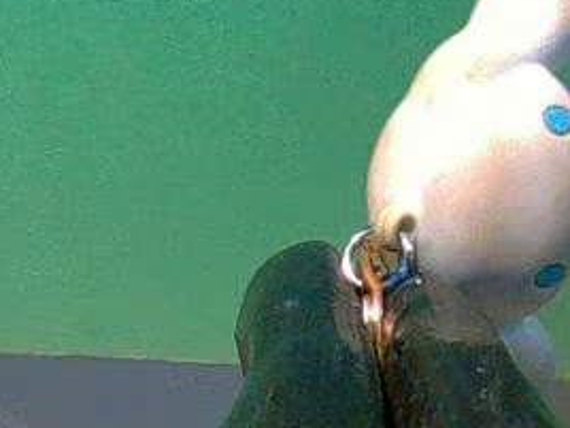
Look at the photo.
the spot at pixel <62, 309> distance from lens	32.9 centimetres
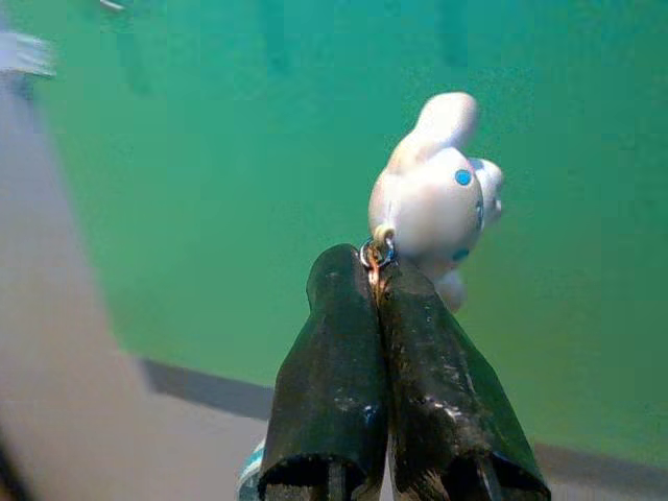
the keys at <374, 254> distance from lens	9.2 centimetres
